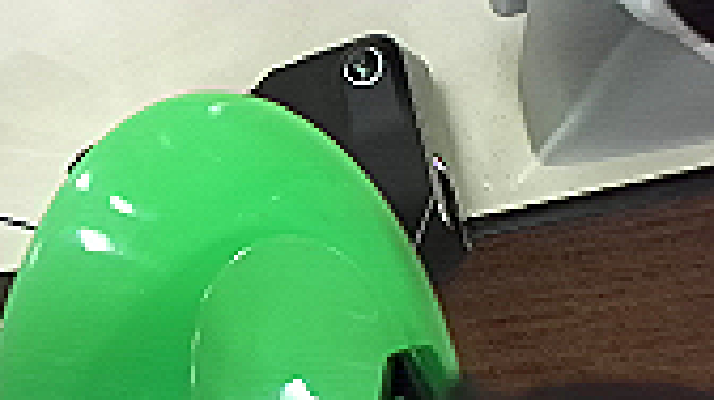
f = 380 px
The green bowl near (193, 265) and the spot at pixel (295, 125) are 9.0 cm apart.
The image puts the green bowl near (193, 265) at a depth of 19.4 cm.
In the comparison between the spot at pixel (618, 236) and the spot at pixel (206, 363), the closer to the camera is the spot at pixel (206, 363).
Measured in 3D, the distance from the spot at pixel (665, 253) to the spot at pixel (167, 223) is 82.0 cm.
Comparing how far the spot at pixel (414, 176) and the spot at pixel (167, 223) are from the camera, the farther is the spot at pixel (414, 176).
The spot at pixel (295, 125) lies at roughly 16.8 cm from the camera.
